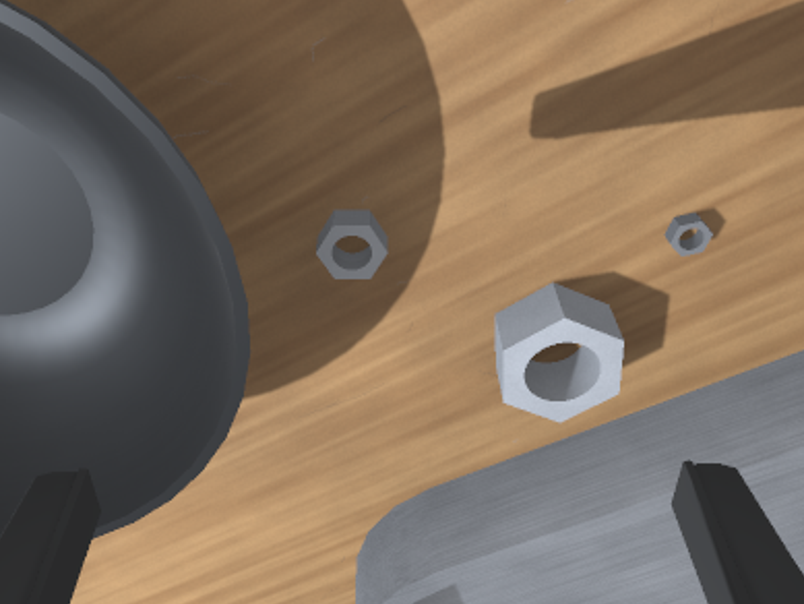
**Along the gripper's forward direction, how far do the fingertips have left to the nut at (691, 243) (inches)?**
Roughly 3.8 inches.

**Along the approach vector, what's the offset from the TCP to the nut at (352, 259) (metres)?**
Roughly 0.093 metres.

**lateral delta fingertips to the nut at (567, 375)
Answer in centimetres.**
5.3 centimetres to the right.

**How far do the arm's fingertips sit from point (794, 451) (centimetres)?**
Roughly 14.1 centimetres.

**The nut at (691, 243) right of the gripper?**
Yes.

